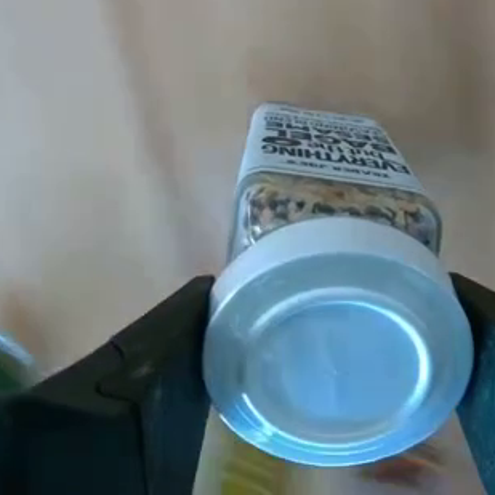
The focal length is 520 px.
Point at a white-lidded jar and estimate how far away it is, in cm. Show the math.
Location: (335, 261)
Endpoints: (222, 273), (464, 311)
Span in pixels = √((464 − 222)² + (311 − 273)²) = 245 px
Physical span ≈ 3.9 cm
Depth = focal length × physical span / span in pixels = 520 × 3.9 / 245 = 8.3 cm
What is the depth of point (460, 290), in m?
0.09
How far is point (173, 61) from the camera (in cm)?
18.7
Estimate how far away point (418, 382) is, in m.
0.08
